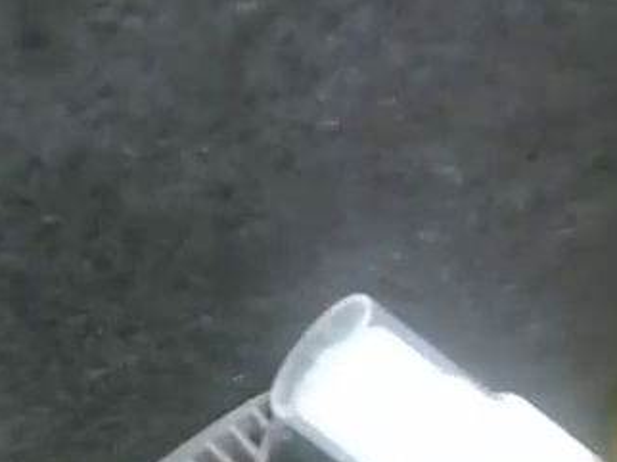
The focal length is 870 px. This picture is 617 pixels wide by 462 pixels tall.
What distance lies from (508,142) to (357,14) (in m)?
0.02

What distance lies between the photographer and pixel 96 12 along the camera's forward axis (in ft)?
0.33

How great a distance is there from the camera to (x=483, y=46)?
0.320 feet

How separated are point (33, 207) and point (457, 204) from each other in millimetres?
50

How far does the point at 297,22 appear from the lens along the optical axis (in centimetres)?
9.8

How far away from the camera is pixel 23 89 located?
0.10 metres

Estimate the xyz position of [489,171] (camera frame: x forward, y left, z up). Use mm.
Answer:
(103, -21, 7)

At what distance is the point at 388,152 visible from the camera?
0.337 ft

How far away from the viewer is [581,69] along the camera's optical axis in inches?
3.85

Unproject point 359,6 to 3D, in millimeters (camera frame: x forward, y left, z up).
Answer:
(97, -6, 24)

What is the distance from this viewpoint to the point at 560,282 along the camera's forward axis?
0.11 m

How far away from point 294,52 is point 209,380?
0.04m

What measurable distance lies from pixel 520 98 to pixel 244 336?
0.04m

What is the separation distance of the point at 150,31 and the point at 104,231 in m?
0.03

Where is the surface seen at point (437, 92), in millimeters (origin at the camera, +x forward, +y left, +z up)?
(100, -15, 16)

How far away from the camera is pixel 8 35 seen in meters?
0.10

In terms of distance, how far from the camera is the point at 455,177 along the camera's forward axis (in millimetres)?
103
